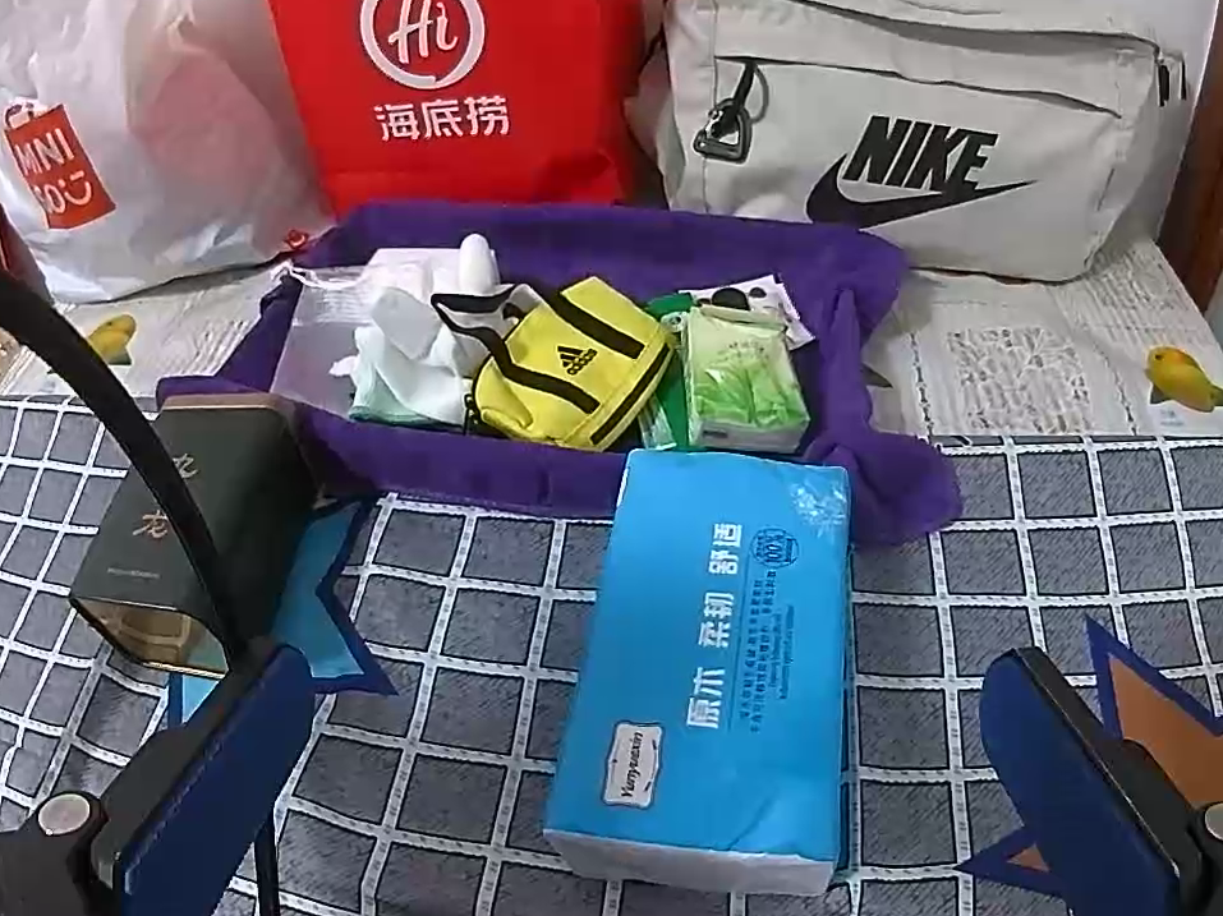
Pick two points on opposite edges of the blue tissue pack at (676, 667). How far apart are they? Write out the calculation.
Actual span: about 8.7 cm
Edges: (582, 657), (849, 686)
Span in pixels = sqrt((849 - 582)^2 + (686 - 657)^2) = 269 px
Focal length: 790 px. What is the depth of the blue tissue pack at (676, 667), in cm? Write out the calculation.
Distance = focal length * actual span / span in pixels = 790 * 8.7 / 269 = 25.6 cm
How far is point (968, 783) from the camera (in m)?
0.256
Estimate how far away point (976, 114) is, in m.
0.421
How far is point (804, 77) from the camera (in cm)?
42.9
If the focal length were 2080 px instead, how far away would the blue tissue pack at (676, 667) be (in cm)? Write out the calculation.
Distance = focal length * actual span / span in pixels = 2080 * 8.7 / 269 = 67.3 cm
